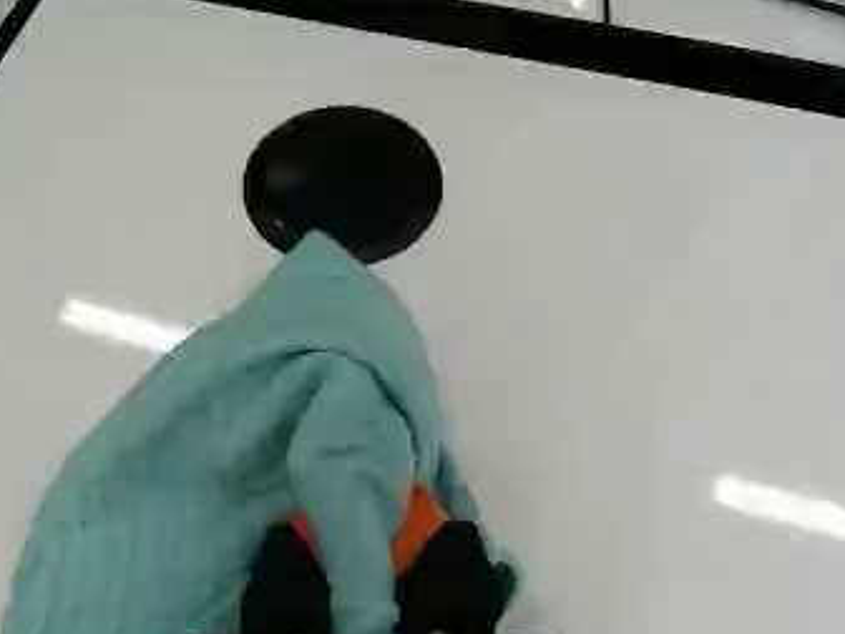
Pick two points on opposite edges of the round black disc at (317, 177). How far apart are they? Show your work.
Actual span ≈ 8.8 cm
Edge pixels: (248, 167), (439, 197)
Span in the image = √((439 − 248)² + (197 − 167)²) = 193 px
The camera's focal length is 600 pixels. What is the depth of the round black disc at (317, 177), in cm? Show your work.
Distance from the camera = focal length × actual span / span in the image = 600 × 8.8 / 193 = 27.4 cm
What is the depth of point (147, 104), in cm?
28.9
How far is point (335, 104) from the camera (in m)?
0.29
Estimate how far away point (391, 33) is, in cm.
30.6
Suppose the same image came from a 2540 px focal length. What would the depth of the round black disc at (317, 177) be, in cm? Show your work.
Distance from the camera = focal length × actual span / span in the image = 2540 × 8.8 / 193 = 115.8 cm
